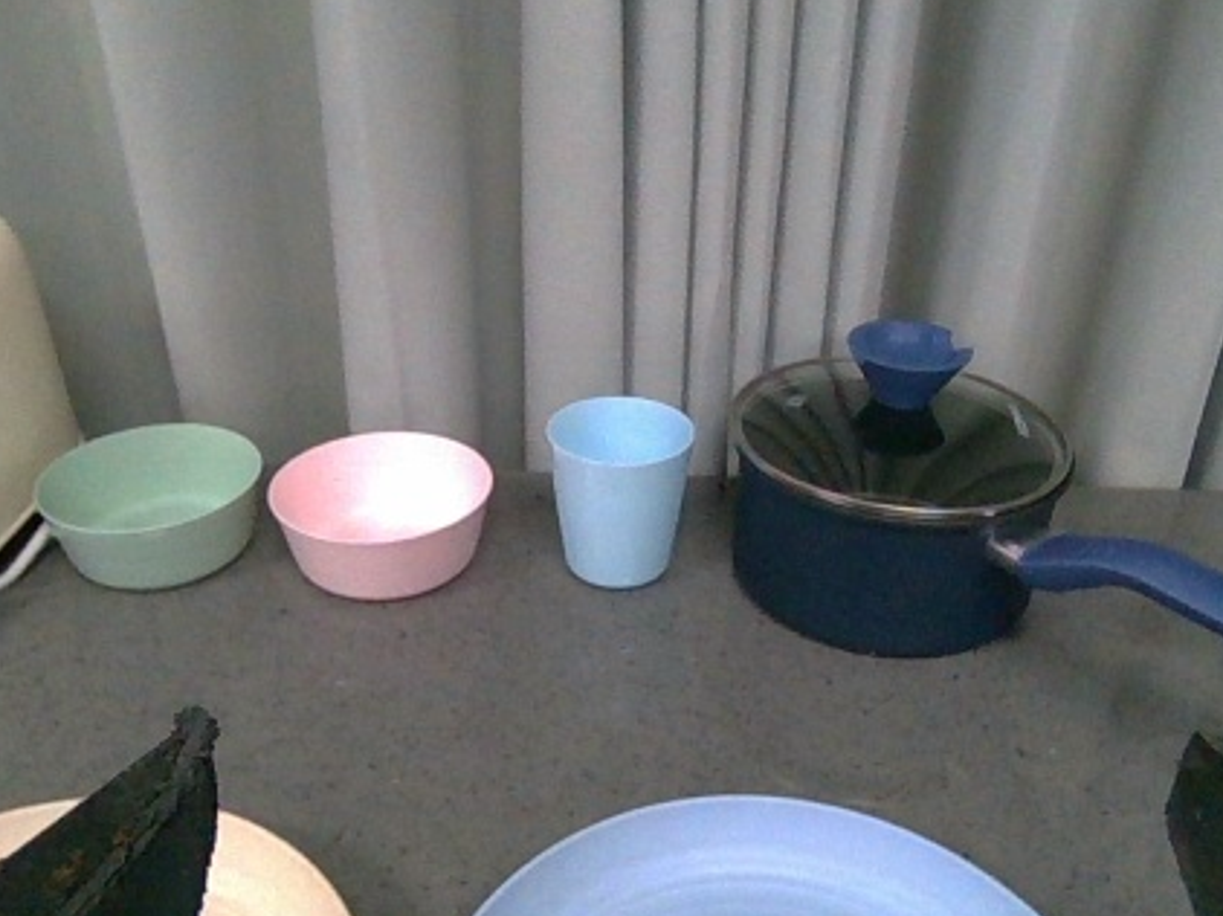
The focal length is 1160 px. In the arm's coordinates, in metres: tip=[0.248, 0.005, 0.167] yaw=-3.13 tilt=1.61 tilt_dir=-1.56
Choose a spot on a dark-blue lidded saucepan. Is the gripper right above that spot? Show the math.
Dark-blue lidded saucepan: pixel (894, 537)
Where the gripper would land: below the picture
Offset right in the picture ~ 0.122 m
Offset up in the picture ~ 0.379 m
Picture right, in the arm's axes = (cos(yaw), sin(yaw)) = (cos(-3.13), sin(-3.13)) = (-1.000, -0.012)
Picture up, in the arm's axes = (-sin(yaw), cos(yaw)) = (0.012, -1.000)
Move = offset right * picture right + offset up * picture up = 0.122 * (-1.000, -0.012) + 0.379 * (0.012, -1.000) = (-0.117, -0.380) m
Target = tip + move = (0.248, 0.005) + (-0.117, -0.380) = (0.131, -0.375) m
Distance to move = sqrt((-0.117)**2 + (-0.380)**2) = 0.398 m
Lined up (within 0.02 m)? 0.398 >= 0.02, so no
